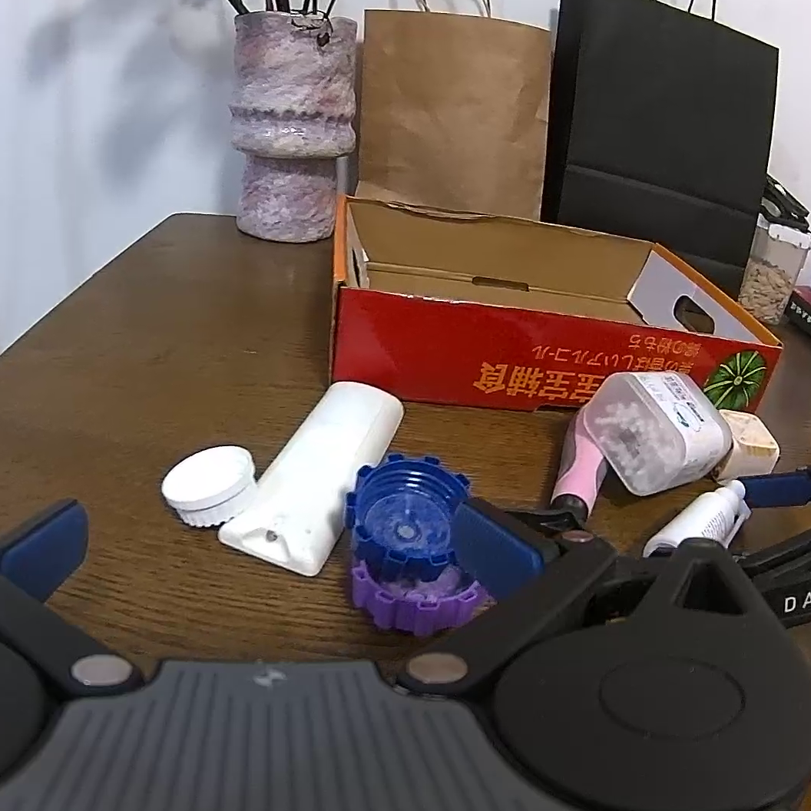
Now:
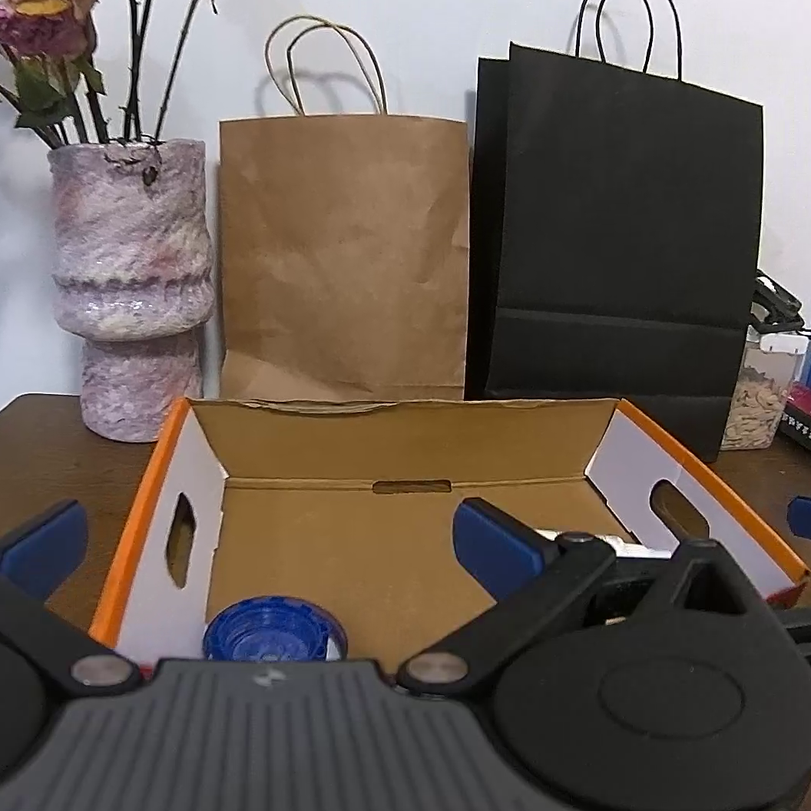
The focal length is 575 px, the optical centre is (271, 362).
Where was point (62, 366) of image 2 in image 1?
[212, 192]
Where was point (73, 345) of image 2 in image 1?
[225, 173]
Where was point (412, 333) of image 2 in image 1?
[504, 178]
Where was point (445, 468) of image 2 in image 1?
[526, 274]
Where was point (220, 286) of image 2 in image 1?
[358, 131]
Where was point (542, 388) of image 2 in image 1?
[598, 229]
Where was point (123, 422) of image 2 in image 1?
[279, 224]
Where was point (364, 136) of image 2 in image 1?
[477, 32]
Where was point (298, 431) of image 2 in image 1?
[423, 230]
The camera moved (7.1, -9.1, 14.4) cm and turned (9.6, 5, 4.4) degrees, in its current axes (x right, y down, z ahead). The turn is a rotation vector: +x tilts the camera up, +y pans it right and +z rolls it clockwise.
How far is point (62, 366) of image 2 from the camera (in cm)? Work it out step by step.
Same point in image 1: (212, 192)
Lens distortion: too large to triangulate
Depth by eye: about 58.1 cm
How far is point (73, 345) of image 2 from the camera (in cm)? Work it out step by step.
Same point in image 1: (225, 173)
Lens distortion: too large to triangulate
Depth by eye: about 57.1 cm
